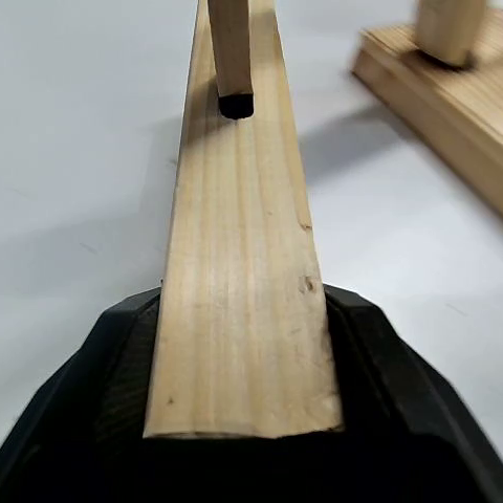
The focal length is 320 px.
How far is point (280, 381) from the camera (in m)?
0.064
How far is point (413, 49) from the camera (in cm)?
18.7
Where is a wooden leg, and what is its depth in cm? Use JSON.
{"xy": [230, 16], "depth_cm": 8.6}
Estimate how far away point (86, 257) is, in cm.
14.1
